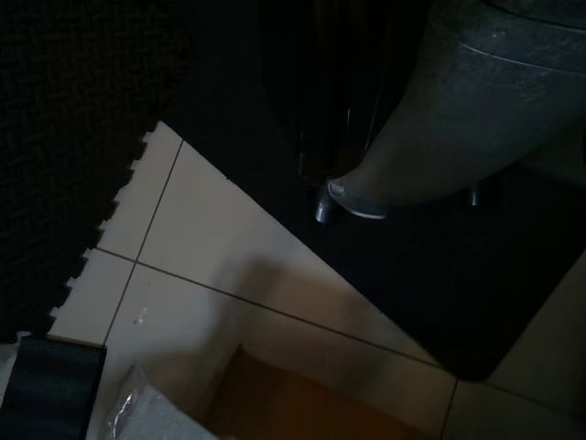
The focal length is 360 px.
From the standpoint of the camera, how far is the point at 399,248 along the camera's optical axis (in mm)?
603

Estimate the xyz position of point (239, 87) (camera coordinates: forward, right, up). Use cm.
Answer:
(62.0, -9.3, 23.5)

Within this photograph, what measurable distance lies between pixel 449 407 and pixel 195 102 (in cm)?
65.8

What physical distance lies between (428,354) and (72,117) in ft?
2.113

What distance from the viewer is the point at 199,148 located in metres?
0.607

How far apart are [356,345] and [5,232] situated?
0.534 metres

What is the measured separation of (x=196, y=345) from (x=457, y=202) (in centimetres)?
49.3

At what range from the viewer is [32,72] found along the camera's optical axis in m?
0.446

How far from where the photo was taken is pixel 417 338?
59.0 cm

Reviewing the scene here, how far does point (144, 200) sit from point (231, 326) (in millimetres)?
252

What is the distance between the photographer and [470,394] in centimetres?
58.4

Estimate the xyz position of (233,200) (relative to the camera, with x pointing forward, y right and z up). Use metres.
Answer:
(0.603, -0.101, 0.040)

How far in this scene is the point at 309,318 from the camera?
58.7 cm

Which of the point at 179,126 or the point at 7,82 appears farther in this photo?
the point at 179,126

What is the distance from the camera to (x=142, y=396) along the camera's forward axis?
0.821ft

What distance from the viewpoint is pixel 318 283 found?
1.949ft

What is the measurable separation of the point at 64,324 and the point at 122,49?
0.432 meters

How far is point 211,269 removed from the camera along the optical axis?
0.591 meters

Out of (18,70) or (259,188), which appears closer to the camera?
(18,70)

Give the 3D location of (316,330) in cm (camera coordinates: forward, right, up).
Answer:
(58.5, 3.7, -17.2)
